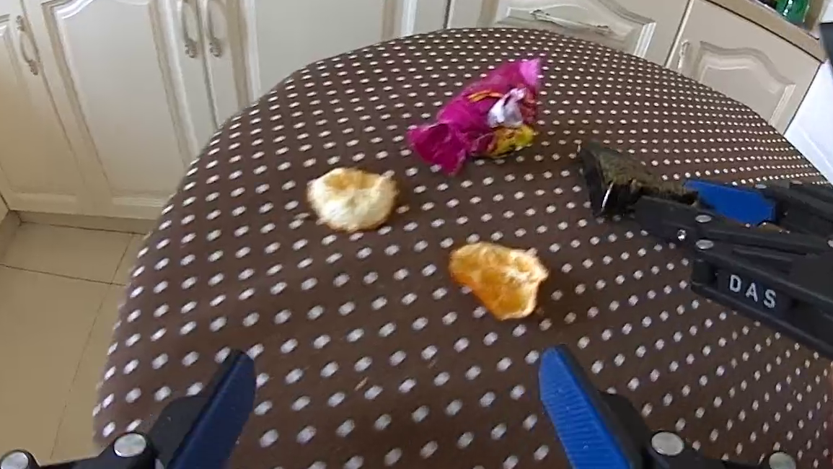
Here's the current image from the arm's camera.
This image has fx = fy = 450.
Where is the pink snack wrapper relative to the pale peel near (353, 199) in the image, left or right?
Right.
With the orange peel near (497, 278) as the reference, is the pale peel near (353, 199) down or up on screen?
Up.
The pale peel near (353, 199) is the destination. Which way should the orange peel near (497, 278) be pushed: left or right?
Left.
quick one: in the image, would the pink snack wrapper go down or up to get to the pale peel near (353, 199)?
Down.
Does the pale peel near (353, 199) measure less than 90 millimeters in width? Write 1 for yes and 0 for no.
1
